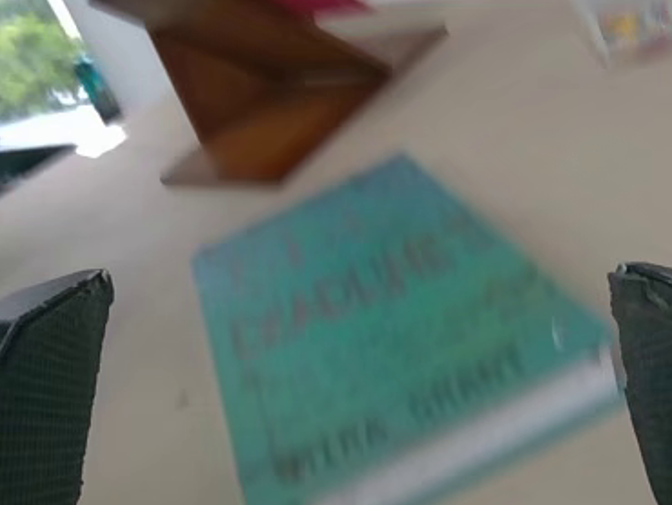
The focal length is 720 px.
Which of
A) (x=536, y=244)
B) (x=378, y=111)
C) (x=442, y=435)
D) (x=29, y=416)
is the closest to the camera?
(x=29, y=416)

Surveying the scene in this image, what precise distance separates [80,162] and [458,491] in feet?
2.254

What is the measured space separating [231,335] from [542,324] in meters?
0.171

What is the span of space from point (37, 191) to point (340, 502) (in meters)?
0.661

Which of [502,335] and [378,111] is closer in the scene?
[502,335]

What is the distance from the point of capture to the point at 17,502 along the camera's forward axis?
7.0cm

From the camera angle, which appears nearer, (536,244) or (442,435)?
(442,435)

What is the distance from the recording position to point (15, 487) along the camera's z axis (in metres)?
0.070

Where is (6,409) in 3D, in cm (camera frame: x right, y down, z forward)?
(-3.2, 1.5, 6.9)

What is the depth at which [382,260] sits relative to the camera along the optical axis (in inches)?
16.09

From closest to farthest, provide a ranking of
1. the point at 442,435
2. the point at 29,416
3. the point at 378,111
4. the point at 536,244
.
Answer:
the point at 29,416 < the point at 442,435 < the point at 536,244 < the point at 378,111

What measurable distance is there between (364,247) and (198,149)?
338 millimetres

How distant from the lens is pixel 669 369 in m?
0.090

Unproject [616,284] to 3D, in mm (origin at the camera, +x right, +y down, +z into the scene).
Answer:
(40, 4, 105)

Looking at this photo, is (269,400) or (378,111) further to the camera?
(378,111)

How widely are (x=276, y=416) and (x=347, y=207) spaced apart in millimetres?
173

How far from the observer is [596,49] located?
57.7cm

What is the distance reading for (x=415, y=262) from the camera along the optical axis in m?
0.396

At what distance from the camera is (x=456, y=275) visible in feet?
1.223

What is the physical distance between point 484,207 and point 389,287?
0.114 m

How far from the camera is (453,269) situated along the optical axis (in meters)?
0.377

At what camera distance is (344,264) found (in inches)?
16.52

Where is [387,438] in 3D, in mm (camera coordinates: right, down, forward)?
(21, 77, 302)
